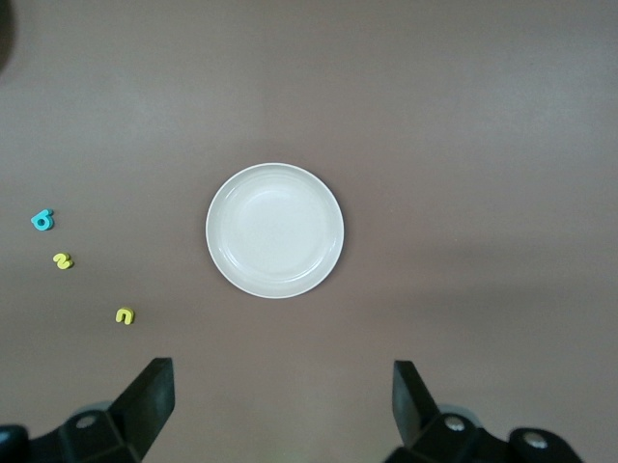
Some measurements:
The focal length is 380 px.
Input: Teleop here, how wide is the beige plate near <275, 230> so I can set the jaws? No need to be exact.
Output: ~200 millimeters
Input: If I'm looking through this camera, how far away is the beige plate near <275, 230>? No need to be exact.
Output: ~556 millimeters
